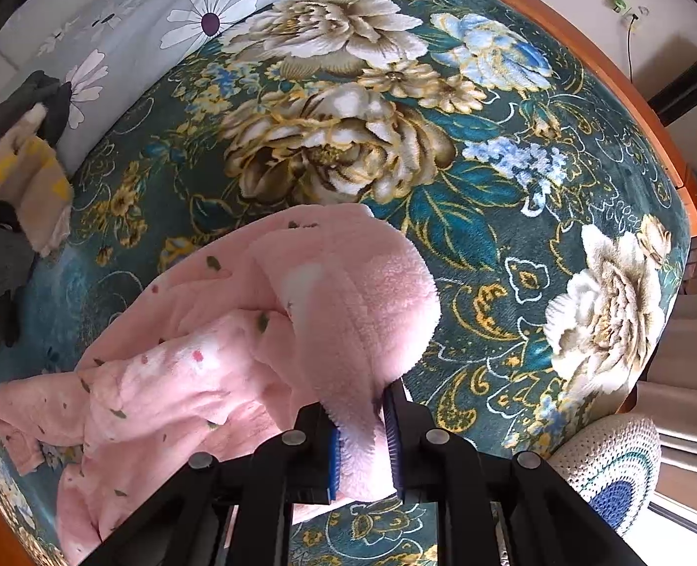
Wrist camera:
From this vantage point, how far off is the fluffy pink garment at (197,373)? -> About 20.7 centimetres.
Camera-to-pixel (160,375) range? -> The depth is 20.0 centimetres.
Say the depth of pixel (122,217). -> Its depth is about 28.3 centimetres.
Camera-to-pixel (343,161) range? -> Around 28.5 centimetres.
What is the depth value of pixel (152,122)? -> I'd say 29.5 centimetres.
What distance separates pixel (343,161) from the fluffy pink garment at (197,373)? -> They're about 23.6 centimetres apart.
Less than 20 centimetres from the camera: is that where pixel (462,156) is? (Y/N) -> N
